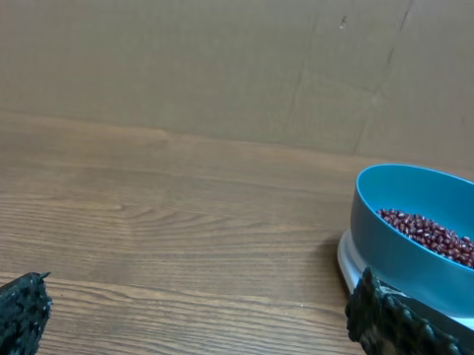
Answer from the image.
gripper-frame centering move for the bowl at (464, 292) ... 18.9 centimetres right, 10.3 centimetres down
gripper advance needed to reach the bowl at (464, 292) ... 10.0 centimetres
